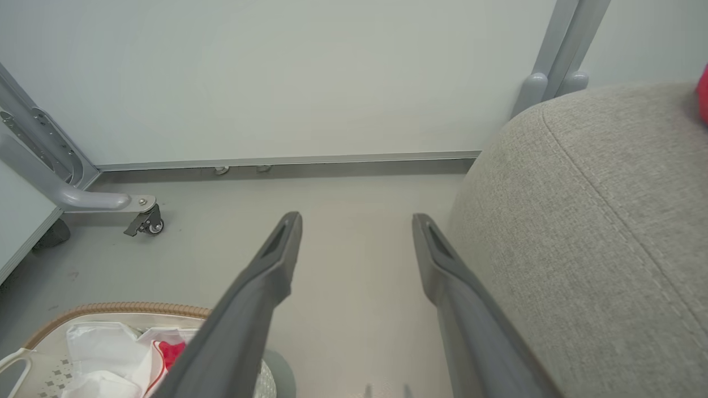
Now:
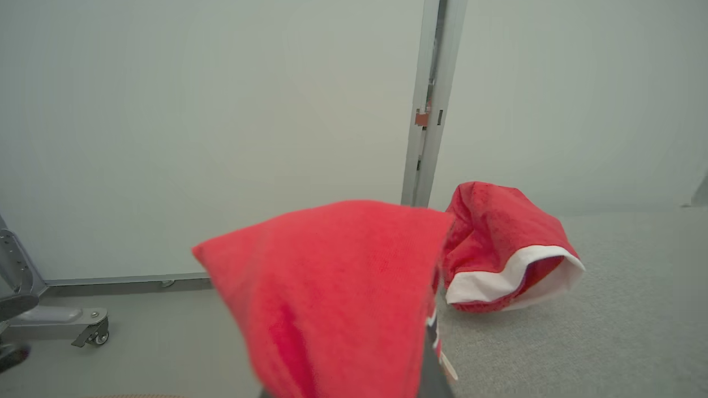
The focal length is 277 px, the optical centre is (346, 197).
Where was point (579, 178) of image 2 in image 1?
out of view
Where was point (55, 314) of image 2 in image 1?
[103, 200]
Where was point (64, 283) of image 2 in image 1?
[114, 168]
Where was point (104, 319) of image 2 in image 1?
[154, 206]
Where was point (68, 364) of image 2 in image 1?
[127, 251]
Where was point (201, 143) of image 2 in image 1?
out of view
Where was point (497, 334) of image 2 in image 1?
out of view
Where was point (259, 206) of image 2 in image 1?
[316, 64]
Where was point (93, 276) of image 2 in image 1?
[140, 161]
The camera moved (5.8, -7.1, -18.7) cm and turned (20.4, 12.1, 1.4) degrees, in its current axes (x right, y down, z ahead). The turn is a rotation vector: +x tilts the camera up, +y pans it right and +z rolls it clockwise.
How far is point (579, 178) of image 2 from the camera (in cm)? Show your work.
In image 1: out of view, so can't triangulate
Estimated depth ≈ 75.2 cm
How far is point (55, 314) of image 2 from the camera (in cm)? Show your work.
In image 1: (103, 200)
Lens distortion: too large to triangulate
Estimated depth ≈ 58.2 cm
